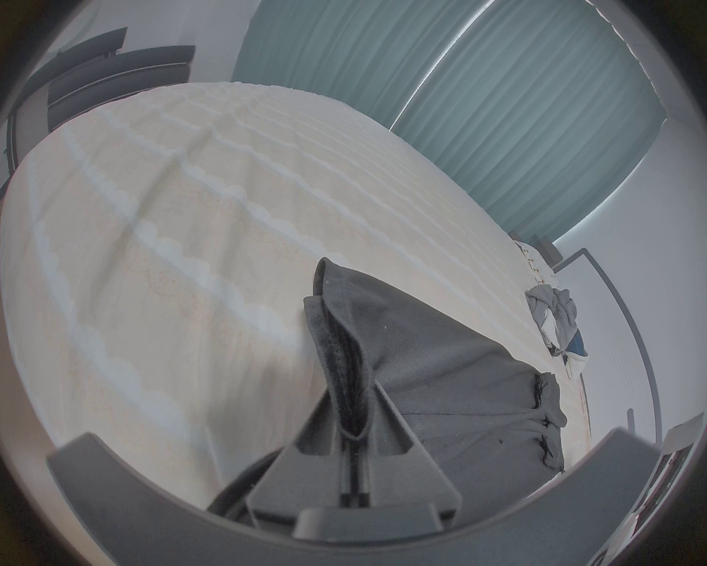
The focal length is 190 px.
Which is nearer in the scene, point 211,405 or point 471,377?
point 211,405

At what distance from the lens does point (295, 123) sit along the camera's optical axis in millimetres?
299

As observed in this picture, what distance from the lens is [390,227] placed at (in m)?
0.240

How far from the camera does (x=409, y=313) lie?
0.538ft

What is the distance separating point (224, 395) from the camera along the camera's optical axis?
7.7cm

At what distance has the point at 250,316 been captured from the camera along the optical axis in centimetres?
10.5

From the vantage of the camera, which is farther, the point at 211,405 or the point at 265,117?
the point at 265,117

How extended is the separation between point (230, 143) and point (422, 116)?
1470 millimetres

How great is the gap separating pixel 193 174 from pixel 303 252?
13.0cm

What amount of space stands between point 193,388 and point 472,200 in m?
1.338

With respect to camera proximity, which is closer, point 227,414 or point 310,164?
point 227,414

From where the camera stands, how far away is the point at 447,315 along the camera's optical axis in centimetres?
19.2

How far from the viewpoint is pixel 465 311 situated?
23.1cm

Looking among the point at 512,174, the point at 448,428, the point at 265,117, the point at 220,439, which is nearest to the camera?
the point at 220,439

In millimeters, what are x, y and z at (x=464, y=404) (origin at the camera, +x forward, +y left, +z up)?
(146, -105, -114)

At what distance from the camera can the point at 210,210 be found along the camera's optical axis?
4.75 inches

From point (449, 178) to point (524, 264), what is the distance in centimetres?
65.5

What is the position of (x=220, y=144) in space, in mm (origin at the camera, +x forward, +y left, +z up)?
(162, 154, 161)

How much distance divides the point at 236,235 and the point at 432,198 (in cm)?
46.4

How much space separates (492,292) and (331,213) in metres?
0.329

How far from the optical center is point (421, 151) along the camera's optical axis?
1211mm

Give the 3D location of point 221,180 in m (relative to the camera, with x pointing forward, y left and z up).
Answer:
(0.140, 0.119, 0.093)

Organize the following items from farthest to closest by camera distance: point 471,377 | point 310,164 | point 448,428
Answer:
point 310,164
point 471,377
point 448,428
